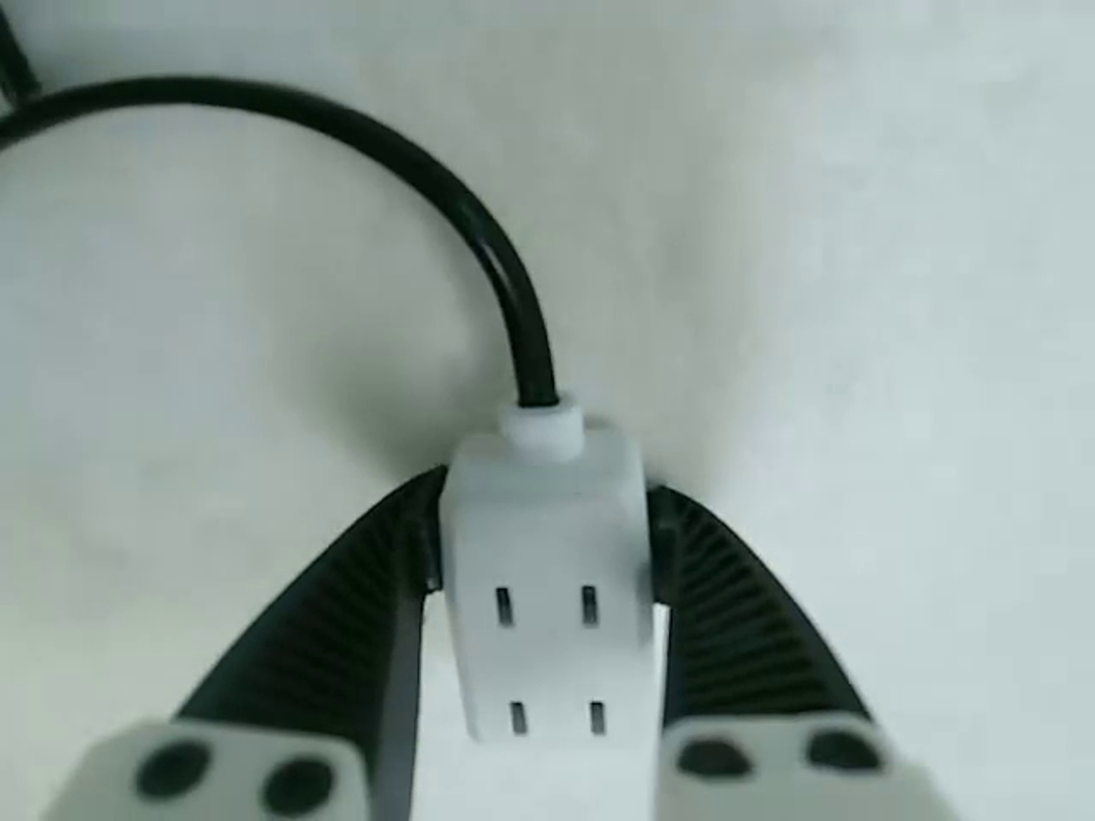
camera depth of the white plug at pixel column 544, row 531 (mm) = 118
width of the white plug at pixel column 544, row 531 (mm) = 32
